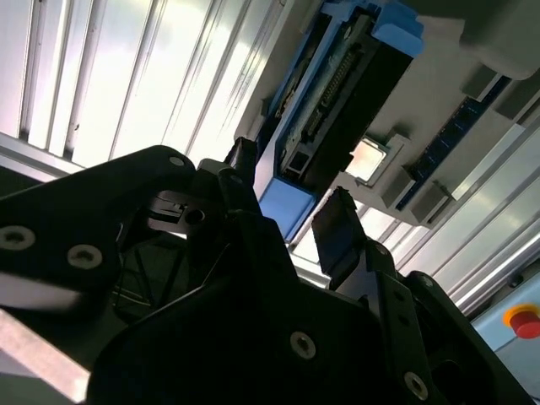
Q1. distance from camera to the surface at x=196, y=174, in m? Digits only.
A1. 0.109

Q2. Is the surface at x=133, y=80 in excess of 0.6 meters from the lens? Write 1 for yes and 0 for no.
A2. 0

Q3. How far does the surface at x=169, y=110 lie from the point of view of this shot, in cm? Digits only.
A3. 29.1

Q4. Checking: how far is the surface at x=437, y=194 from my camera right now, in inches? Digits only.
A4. 11.8

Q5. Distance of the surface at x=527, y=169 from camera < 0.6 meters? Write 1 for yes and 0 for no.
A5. 1

